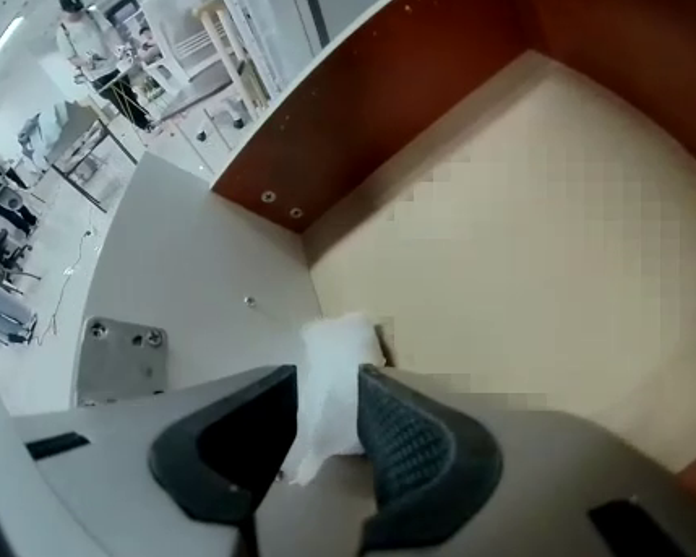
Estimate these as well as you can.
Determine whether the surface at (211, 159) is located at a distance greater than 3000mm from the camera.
No.

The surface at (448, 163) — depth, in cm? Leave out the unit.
15.6

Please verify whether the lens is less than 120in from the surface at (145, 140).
Yes.

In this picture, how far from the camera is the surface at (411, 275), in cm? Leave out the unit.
15.7

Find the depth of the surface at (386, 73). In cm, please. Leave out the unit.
12.8

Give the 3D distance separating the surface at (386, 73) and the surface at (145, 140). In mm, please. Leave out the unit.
2823

